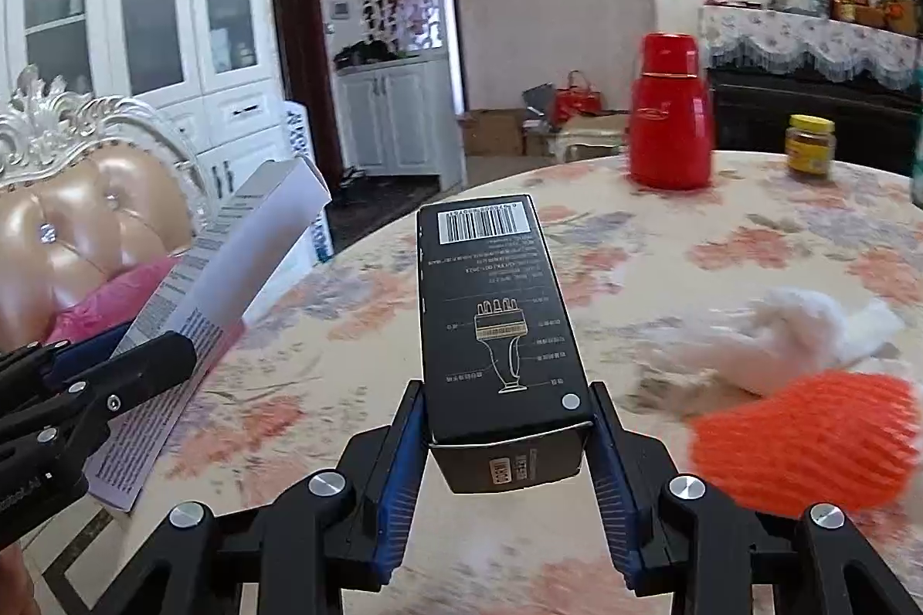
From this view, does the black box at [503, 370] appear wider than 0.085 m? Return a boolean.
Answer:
False
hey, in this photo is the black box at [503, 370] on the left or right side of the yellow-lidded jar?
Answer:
left
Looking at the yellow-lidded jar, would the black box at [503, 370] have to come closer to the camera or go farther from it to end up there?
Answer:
farther
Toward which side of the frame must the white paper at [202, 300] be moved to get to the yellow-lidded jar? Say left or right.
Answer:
right
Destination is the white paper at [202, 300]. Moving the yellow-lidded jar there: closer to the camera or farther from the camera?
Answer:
closer
